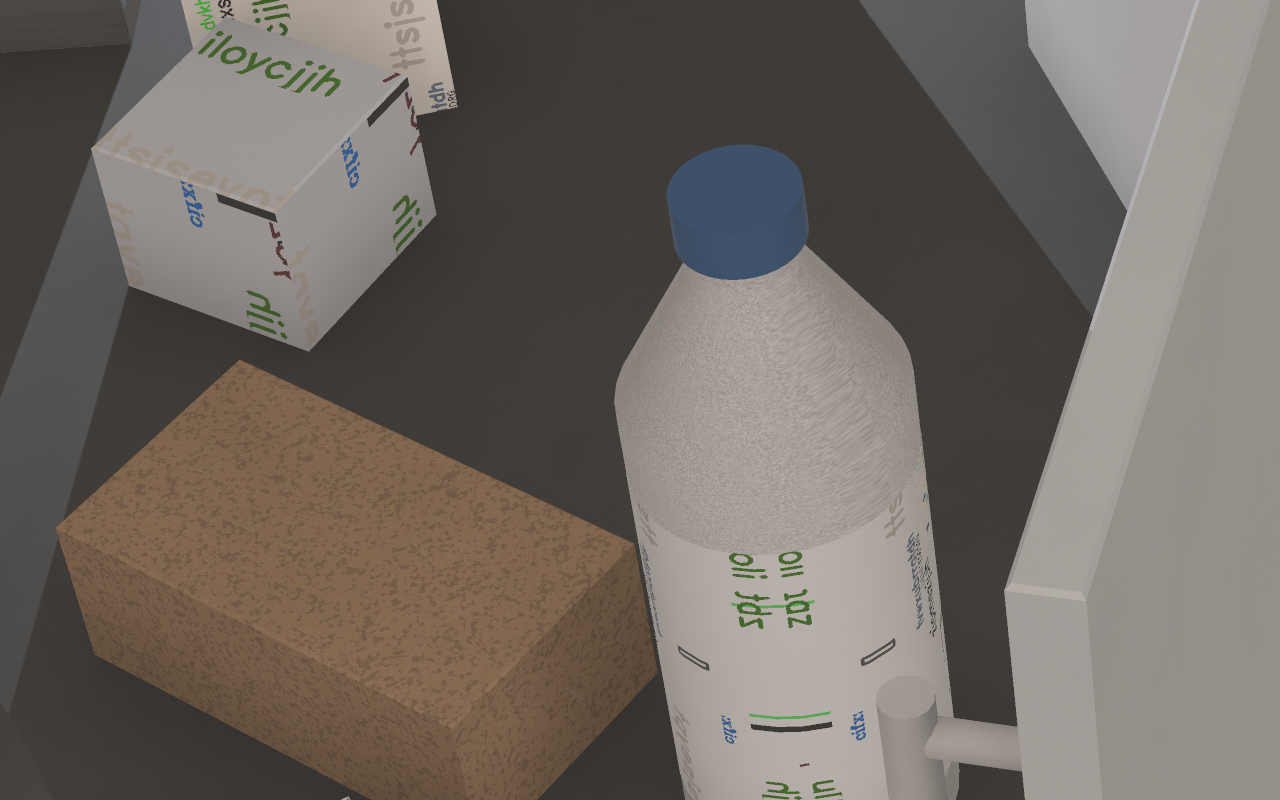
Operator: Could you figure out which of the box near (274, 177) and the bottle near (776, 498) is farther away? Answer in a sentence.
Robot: The more distant is the box.
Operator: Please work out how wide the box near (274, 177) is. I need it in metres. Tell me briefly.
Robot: Maybe 0.092m.
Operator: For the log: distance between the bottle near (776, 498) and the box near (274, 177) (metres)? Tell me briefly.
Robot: 0.277m or so.
